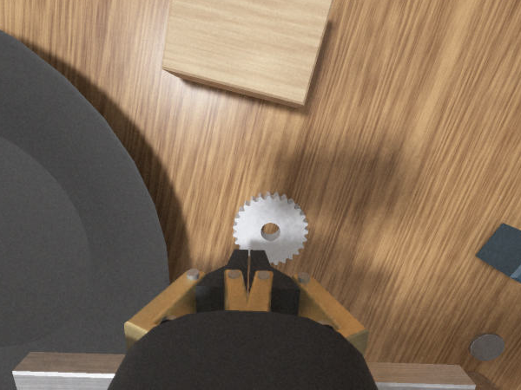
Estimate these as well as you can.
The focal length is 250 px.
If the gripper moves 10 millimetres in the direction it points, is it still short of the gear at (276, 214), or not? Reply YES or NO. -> YES
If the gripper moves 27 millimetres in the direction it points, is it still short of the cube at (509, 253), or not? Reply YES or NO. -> NO
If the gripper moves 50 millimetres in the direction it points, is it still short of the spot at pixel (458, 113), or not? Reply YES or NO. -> NO
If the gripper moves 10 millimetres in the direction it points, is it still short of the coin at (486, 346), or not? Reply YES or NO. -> YES
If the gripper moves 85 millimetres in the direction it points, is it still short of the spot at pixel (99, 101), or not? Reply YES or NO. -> NO
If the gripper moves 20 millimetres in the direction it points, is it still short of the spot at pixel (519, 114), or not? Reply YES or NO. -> YES
